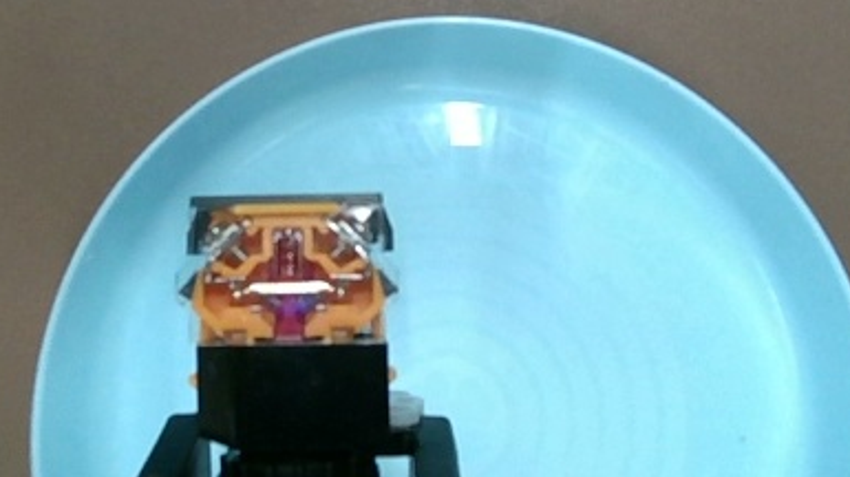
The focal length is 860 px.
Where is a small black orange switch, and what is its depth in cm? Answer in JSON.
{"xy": [290, 347], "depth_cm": 13.7}
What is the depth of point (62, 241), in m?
0.213
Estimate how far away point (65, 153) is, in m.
0.215
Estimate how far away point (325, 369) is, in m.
0.138
